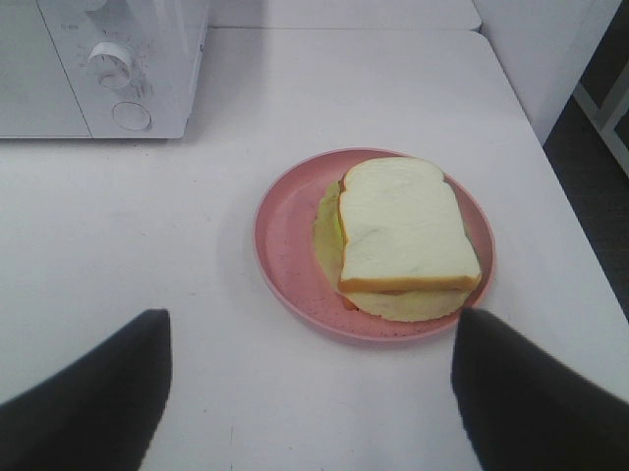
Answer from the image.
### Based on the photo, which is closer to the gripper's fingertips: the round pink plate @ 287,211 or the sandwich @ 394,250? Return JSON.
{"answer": "sandwich"}

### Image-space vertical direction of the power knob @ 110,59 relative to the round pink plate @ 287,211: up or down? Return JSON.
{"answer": "up"}

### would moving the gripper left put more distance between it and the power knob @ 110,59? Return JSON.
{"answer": false}

